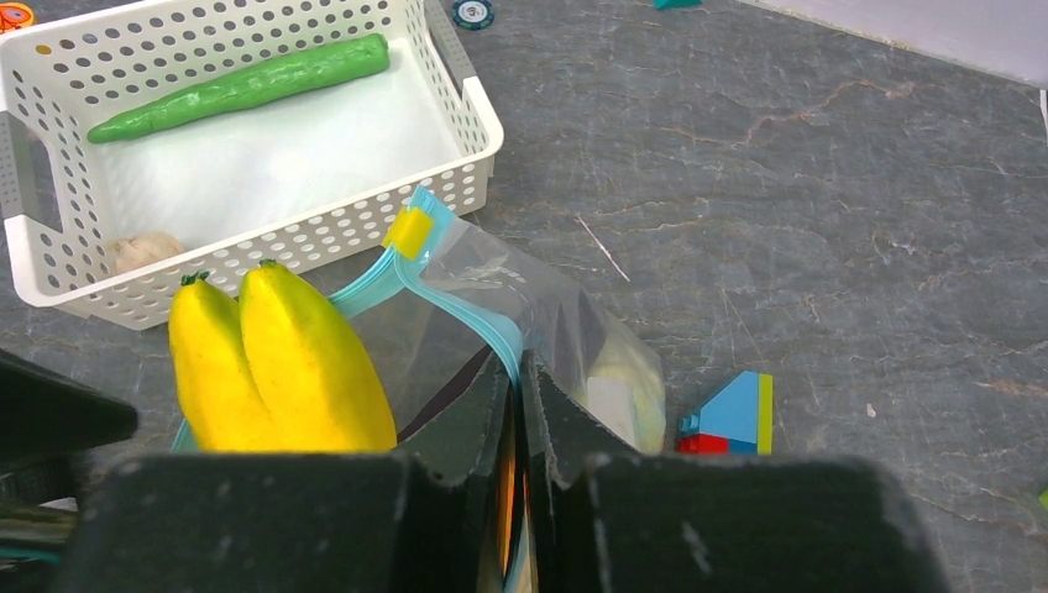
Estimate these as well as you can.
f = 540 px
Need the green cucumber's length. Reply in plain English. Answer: Estimated 23.5 centimeters.
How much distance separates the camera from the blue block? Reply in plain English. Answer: Around 34.9 centimeters.
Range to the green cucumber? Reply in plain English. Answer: Roughly 42.2 centimeters.
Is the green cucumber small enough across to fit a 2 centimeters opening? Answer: no
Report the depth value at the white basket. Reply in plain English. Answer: That's 34.4 centimeters.
